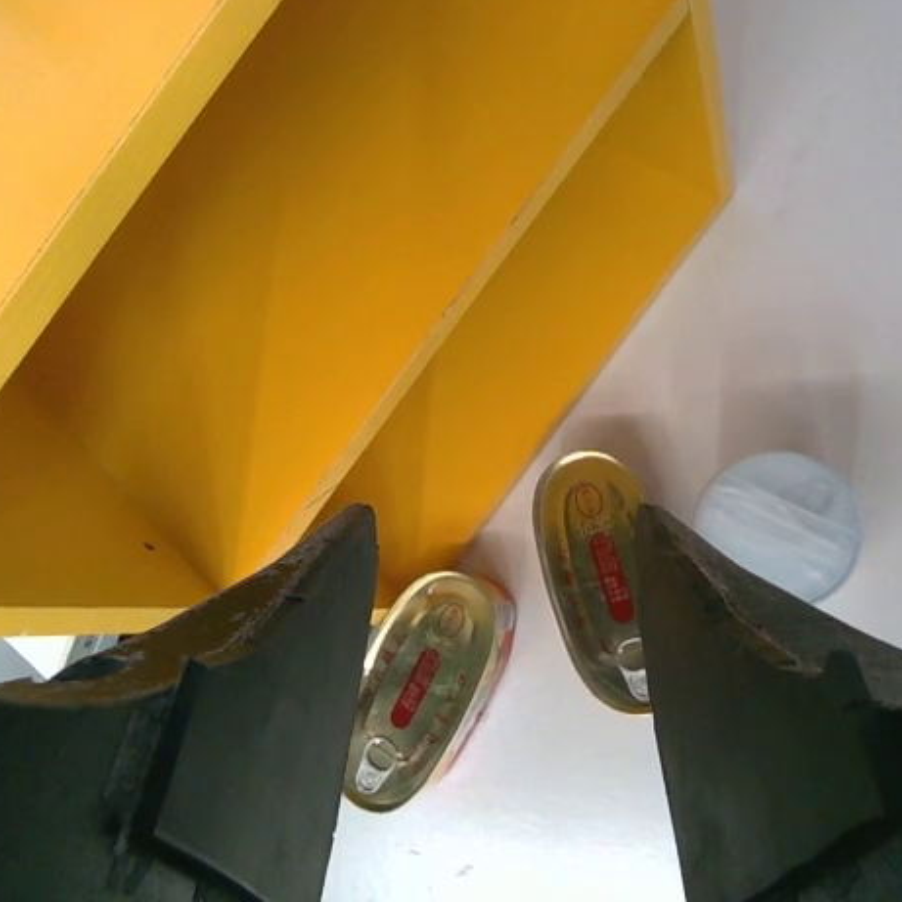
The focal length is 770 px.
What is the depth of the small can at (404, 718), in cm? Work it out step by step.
True size ≈ 14.7 cm
Edges: (362, 804), (476, 577)
Size in the image = √((476 − 362)² + (804 − 577)²) = 254 px
Depth = focal length × true size / size in the image = 770 × 14.7 / 254 = 44.6 cm
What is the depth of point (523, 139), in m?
0.322
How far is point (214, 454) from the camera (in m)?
0.344
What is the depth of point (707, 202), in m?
0.481
